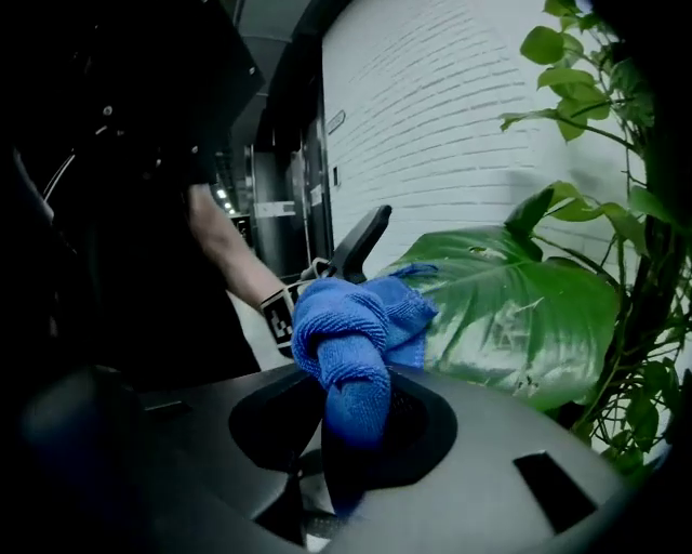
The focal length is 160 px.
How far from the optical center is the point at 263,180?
2412mm

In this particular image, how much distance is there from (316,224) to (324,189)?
33.87 inches

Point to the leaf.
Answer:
(519, 315)

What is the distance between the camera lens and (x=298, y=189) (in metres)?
2.711

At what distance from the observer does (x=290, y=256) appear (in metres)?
2.927

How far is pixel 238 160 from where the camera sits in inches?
111.45

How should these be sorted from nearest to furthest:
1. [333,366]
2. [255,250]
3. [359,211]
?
[333,366] → [359,211] → [255,250]

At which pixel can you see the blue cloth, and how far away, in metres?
(351, 341), 0.072 metres

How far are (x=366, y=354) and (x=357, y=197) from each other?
3.846 feet

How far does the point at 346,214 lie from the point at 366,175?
349 mm

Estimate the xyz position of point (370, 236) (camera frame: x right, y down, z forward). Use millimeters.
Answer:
(25, -44, 172)

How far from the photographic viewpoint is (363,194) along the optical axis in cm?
101.7

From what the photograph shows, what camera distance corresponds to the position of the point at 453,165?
1.723 feet

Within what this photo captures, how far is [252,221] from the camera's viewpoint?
2.503 metres

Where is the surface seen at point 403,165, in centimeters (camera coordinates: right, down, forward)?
(29.0, -57.3, 71.6)

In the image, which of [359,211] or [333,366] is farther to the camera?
[359,211]

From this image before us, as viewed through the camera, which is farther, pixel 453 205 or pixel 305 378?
pixel 453 205

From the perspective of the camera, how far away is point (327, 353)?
7.1cm

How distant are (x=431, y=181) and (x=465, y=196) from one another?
17.3 cm
